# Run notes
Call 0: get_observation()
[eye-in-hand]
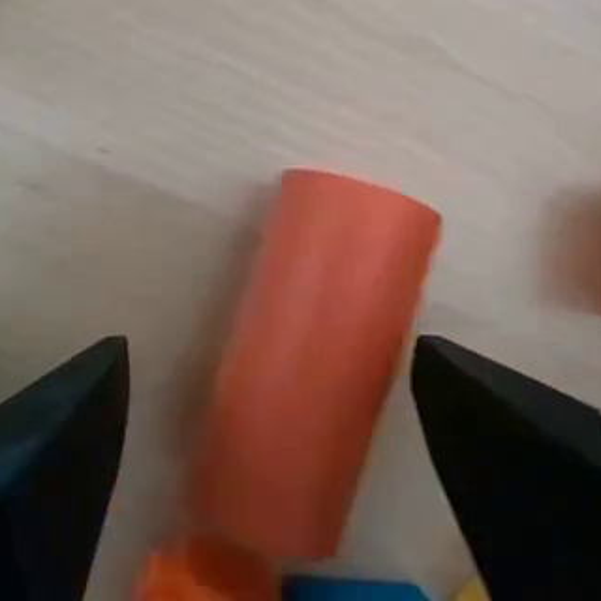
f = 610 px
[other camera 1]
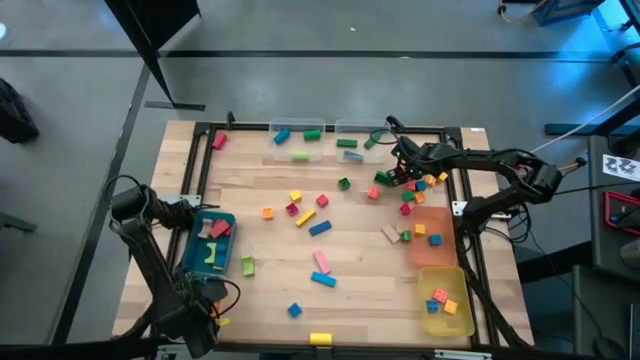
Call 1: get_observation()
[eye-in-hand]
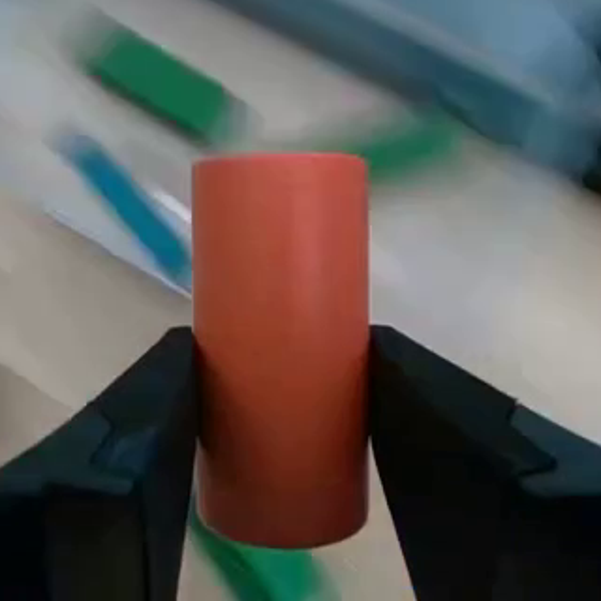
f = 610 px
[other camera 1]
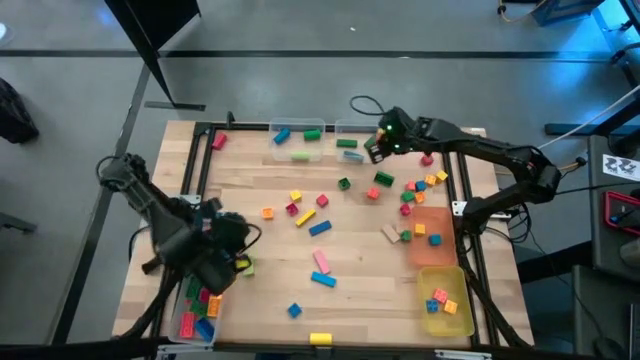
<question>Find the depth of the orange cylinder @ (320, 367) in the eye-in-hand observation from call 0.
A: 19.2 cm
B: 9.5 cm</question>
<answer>B</answer>
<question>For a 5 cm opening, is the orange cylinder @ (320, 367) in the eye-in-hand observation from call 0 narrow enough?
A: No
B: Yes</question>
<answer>B</answer>
